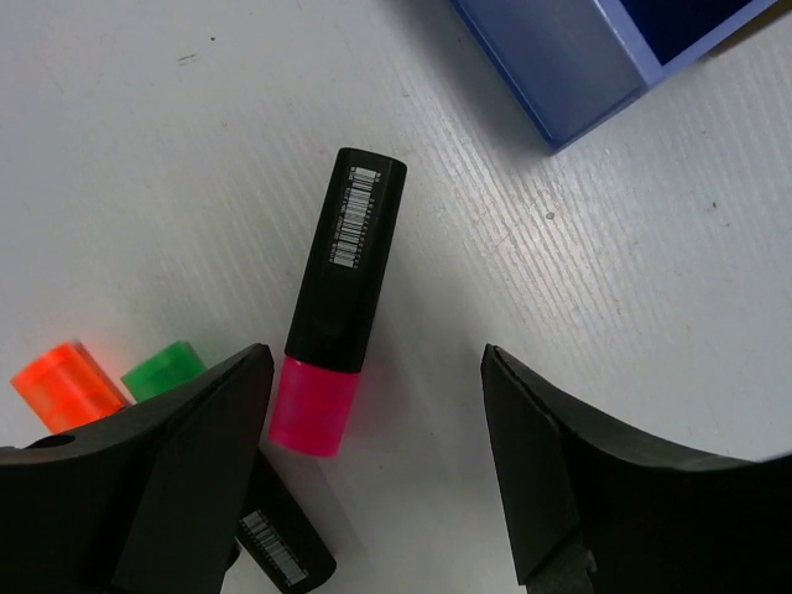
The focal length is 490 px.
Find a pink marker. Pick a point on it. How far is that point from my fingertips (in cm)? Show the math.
Where the fingertips would meet: at (375, 358), depth ≈ 14.9 cm
Pink marker: at (348, 260), depth ≈ 16.1 cm
Forward = object depth − fingertip depth = 16.1 − 14.9 = 1.2 cm
Right of the fingertips ≈ -1.0 cm
Down from the fingertips ≈ -3.1 cm
Straight-line distance = √(forward² + right² + down²) = √(1.2² + (-1.0)² + (-3.1)²) = 3.5 cm
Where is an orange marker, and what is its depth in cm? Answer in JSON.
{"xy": [64, 386], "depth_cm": 17.6}
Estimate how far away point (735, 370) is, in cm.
16.9
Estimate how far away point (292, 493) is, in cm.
18.8
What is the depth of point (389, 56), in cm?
16.5
